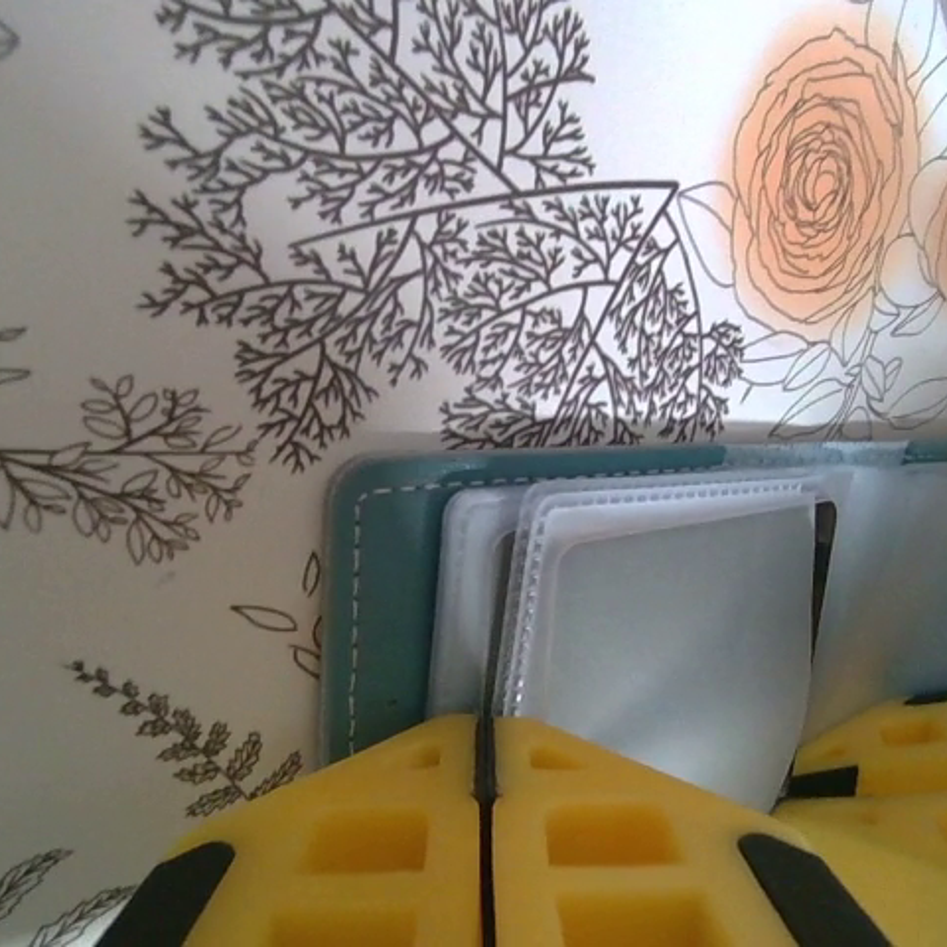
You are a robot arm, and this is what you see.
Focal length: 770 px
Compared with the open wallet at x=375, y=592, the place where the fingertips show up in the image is lower.
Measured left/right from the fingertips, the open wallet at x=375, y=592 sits 1.3 centimetres left.
